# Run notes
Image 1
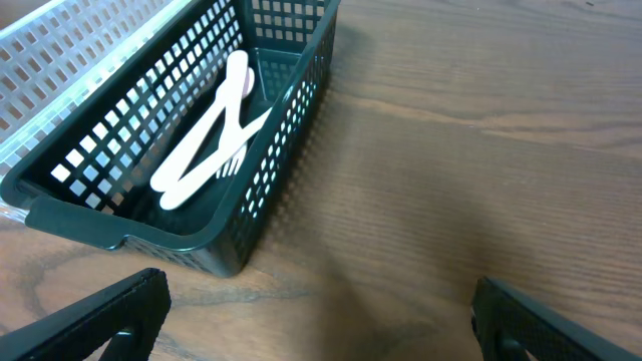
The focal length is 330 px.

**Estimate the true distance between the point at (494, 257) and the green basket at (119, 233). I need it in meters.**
The distance is about 0.231 meters.

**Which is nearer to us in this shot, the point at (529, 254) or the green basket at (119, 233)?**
The green basket at (119, 233) is closest.

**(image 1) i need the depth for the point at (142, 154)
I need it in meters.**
It's about 0.263 meters away.

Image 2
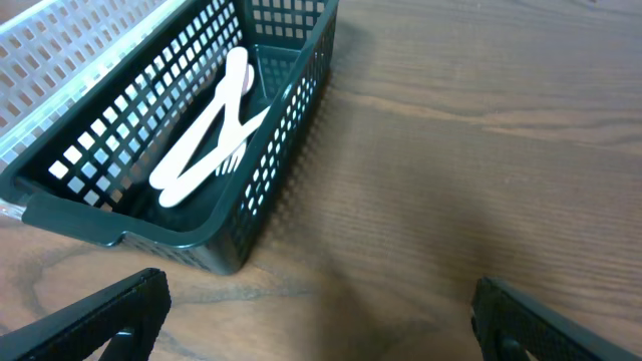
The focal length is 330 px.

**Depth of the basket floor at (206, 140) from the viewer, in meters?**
About 0.294 meters.

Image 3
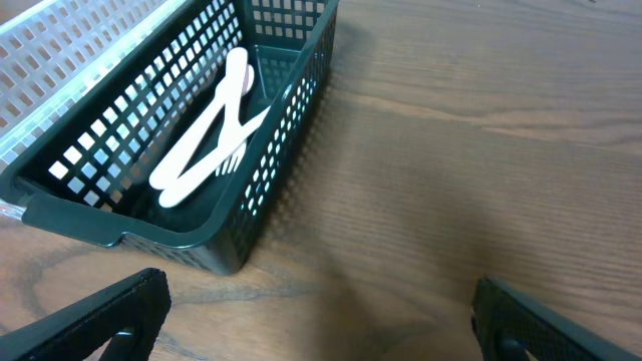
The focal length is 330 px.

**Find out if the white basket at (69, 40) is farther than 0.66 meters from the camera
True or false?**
false

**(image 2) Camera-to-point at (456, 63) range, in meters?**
About 0.357 meters from the camera.

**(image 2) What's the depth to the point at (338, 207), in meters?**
The depth is 0.254 meters.

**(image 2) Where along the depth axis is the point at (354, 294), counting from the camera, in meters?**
It's roughly 0.214 meters from the lens.

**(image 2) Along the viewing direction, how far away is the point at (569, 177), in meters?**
0.262 meters from the camera.

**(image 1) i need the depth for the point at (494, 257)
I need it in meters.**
Around 0.228 meters.

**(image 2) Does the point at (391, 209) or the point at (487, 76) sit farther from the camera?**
Farther: the point at (487, 76)

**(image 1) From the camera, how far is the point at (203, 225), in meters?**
About 0.248 meters from the camera.

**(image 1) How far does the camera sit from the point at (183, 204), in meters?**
0.261 meters.

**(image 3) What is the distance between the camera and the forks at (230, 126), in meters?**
That's 0.291 meters.

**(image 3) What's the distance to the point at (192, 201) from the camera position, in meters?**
About 0.260 meters from the camera.

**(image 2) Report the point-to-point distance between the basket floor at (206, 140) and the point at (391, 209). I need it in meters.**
Estimated: 0.174 meters.

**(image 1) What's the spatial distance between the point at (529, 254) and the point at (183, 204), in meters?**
0.262 meters

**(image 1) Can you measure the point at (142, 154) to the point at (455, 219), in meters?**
They're about 0.253 meters apart.

